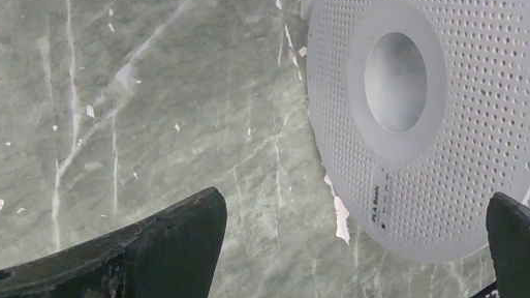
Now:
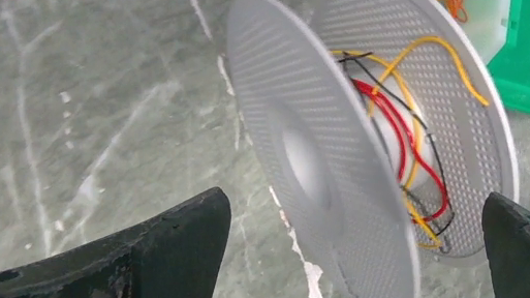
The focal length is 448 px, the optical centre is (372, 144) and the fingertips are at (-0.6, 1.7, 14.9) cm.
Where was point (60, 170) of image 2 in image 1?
[98, 52]
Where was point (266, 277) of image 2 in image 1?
[295, 206]
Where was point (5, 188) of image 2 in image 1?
[39, 61]
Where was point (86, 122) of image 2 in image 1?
[130, 7]
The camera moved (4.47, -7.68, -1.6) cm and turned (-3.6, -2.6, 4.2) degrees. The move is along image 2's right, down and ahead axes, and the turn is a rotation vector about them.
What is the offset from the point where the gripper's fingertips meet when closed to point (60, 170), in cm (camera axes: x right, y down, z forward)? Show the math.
Match in image 1: (98, 52)
Lens distortion: small
Corrected for the turn = (98, 52) rotated by (3.6, 2.6, -4.2) degrees = (115, 45)
Parallax in y = 45 - 170 = -125 px
Pixels from centre = 45 - 144 = -99 px
Depth = (focal length · move down - pixels from centre · move ahead) / parallax = (448 · (-7.68) - (-99) · (-1.6)) / (-125) = (-3440.64 - 158.4) / (-125) = -3599.04 / (-125) = 28.8 cm
Right of the camera ≈ -20.4 cm
Down from the camera ≈ 1.7 cm
Offset = (right, down, depth) - fingertips = (-20.4, 1.7, 28.8) - (-0.6, 1.7, 14.9) = (-19.8, 0.0, 13.9) cm
Would the fingertips close on that exact spot? no
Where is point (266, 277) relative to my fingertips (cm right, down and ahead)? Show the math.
Match in image 1: (295, 206)
Lens distortion: small
Corrected for the turn = (295, 206) rotated by (3.6, 2.6, -4.2) degrees = (320, 182)
Parallax in y = 182 - 277 = -95 px
Pixels from centre = 182 - 144 = 38 px
Depth = (focal length · move down - pixels from centre · move ahead) / parallax = (448 · (-7.68) - 38 · (-1.6)) / (-95) = (-3440.64 - (-60.8)) / (-95) = -3379.84 / (-95) = 35.6 cm
Right of the camera = (x - centre x) · depth / focal length = (266 - 372) · 35.6 / 448 = -8.4 cm
Down from the camera = (y - centre y) · depth / focal length = (277 - 144) · 35.6 / 448 = 10.6 cm
Offset = (right, down, depth) - fingertips = (-8.4, 10.6, 35.6) - (-0.6, 1.7, 14.9) = (-7.8, 8.9, 20.7) cm
Would the fingertips close on that exact spot? no
